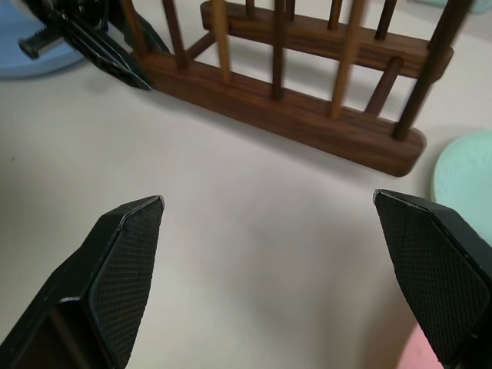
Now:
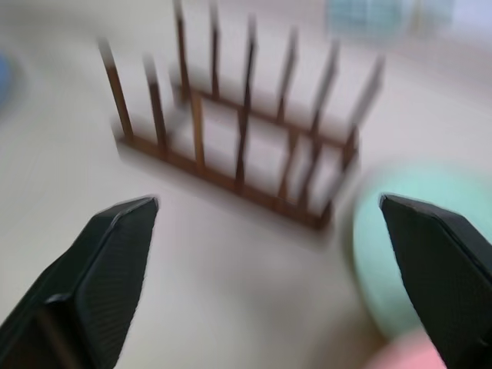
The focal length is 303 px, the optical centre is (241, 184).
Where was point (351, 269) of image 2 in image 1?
hidden
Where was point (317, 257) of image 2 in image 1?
hidden
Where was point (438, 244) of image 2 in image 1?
on the gripper
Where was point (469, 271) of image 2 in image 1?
on the gripper
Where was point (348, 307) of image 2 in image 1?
hidden
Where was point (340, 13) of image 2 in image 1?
out of view
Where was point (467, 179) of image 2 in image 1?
out of view
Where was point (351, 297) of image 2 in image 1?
hidden
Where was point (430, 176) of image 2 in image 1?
out of view
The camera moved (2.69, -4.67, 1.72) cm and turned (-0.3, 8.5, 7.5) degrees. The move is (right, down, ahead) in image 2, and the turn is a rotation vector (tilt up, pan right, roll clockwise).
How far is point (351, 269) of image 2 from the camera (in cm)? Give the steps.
Match in image 1: hidden, so can't triangulate
Depth by eye ≈ 23.7 cm
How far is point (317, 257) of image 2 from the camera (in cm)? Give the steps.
Match in image 1: hidden, so can't triangulate
Depth by eye ≈ 24.0 cm
